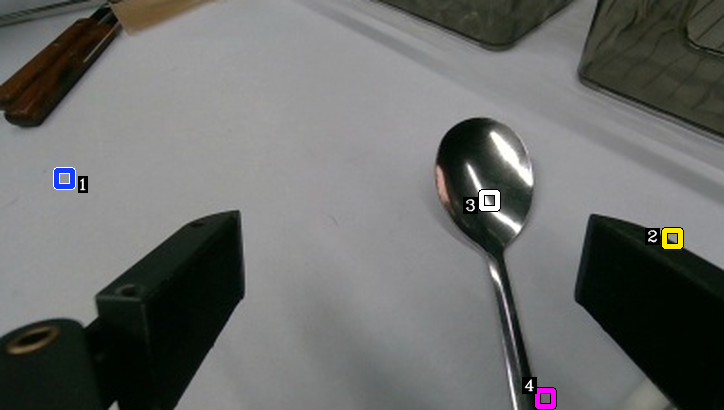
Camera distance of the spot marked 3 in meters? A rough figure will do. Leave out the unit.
0.14
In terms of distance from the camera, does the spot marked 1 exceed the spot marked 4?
yes
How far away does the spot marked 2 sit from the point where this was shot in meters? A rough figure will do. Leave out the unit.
0.13
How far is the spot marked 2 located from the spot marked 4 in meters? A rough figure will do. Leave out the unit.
0.07
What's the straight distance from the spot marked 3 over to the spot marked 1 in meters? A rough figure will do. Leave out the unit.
0.20
